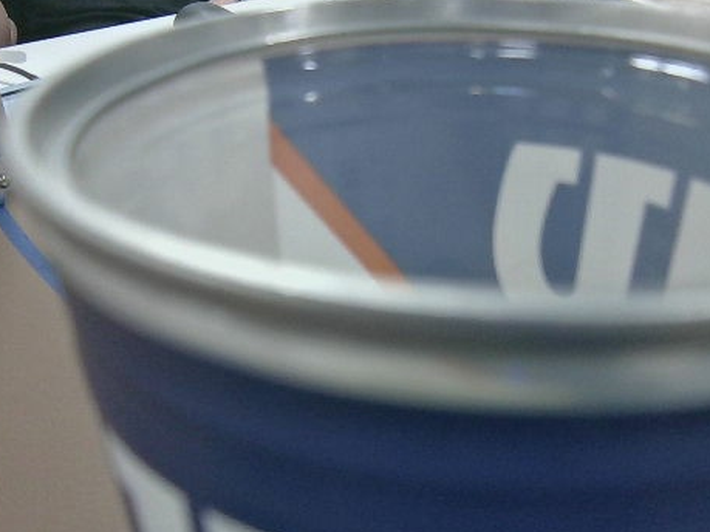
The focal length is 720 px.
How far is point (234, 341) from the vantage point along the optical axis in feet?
0.343

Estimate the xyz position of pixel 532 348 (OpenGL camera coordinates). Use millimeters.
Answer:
(25, -12, -99)

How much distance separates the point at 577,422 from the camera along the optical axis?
0.103m

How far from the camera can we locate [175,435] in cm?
12.0

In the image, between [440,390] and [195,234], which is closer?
[440,390]

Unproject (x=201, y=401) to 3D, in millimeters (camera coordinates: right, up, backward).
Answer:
(-24, -21, -112)

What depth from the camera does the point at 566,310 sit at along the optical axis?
3.95 inches

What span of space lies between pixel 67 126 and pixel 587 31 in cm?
17.9

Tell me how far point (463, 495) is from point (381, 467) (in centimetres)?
1.3

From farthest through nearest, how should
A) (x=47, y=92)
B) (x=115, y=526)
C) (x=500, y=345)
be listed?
(x=115, y=526) → (x=47, y=92) → (x=500, y=345)

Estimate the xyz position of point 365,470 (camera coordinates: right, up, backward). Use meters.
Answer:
(0.002, -0.029, -0.101)

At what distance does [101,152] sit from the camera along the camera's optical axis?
0.155 m

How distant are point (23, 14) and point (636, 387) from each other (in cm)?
156.8

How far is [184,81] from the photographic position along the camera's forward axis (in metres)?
0.170

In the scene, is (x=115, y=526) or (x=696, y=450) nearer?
(x=696, y=450)

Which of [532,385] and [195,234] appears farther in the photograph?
[195,234]

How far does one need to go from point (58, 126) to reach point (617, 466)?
0.126m

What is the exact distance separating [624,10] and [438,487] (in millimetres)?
213

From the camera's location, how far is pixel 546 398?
101mm

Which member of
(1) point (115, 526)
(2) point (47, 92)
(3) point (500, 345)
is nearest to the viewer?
(3) point (500, 345)

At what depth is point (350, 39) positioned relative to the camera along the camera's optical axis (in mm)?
251

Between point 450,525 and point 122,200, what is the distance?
0.314ft

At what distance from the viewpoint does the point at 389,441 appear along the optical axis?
0.327 ft
